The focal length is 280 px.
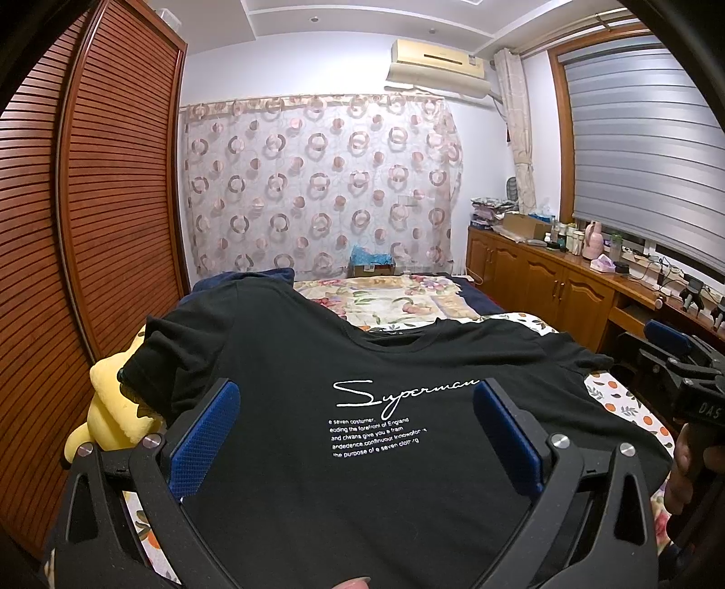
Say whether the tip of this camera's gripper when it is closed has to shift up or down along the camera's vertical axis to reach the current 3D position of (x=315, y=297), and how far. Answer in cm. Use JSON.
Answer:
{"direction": "up", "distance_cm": 7.1}

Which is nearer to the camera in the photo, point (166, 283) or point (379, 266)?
point (166, 283)

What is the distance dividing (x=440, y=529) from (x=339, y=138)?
2.17m

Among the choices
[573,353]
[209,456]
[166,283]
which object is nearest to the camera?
[209,456]

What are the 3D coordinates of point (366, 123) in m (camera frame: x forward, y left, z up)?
(1.779, -0.079, 1.355)

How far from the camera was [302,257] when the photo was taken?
2.09 metres

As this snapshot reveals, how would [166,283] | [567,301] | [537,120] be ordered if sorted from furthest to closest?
[537,120] > [567,301] > [166,283]

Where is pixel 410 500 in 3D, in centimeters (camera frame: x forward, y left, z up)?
(18.6, -4.4, -15.9)

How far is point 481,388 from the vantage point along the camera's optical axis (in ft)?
0.33

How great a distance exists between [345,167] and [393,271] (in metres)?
0.86

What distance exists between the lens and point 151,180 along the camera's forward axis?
81.7cm

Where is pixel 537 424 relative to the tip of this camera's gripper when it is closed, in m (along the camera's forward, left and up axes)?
(-0.058, -0.060, -0.004)

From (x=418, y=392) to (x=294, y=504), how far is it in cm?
19.0

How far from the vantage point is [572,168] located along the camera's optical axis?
134.8 centimetres

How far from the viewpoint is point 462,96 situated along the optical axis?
5.685ft

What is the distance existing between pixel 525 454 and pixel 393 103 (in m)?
2.31

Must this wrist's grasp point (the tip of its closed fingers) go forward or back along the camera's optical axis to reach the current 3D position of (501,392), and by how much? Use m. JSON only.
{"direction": "back", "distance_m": 0.038}

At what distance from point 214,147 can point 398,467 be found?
7.413 feet

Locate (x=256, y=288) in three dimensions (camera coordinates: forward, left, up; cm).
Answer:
(35.3, 13.0, 2.2)

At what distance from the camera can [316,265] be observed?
2127 millimetres

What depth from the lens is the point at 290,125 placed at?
1.71 m

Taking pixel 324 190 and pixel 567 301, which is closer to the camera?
pixel 567 301

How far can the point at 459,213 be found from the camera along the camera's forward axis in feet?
6.95

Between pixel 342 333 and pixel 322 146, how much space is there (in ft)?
6.13

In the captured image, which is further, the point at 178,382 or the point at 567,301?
the point at 567,301

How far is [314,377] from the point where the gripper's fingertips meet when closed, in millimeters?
201

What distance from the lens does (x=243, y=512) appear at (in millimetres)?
166
